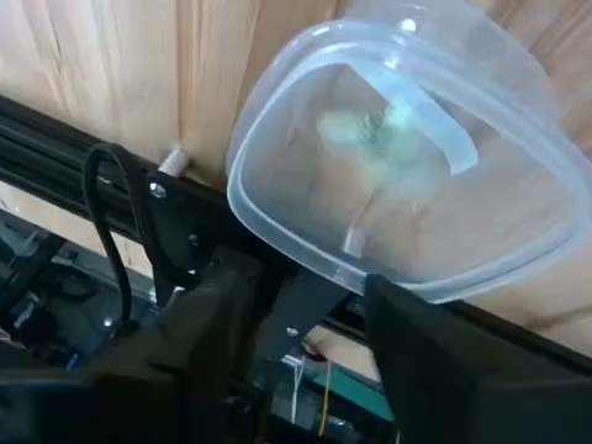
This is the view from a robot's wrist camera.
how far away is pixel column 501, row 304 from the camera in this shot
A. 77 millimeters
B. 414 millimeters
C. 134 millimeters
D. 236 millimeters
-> D. 236 millimeters
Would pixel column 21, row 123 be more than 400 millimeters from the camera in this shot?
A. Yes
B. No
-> B. No
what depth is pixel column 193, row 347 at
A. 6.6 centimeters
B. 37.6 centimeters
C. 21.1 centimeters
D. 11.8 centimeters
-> A. 6.6 centimeters
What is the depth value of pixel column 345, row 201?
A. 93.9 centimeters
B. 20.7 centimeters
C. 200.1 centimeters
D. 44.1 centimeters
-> B. 20.7 centimeters
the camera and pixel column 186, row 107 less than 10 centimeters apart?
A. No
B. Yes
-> A. No
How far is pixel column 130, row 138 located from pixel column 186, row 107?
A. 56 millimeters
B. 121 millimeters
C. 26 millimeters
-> A. 56 millimeters
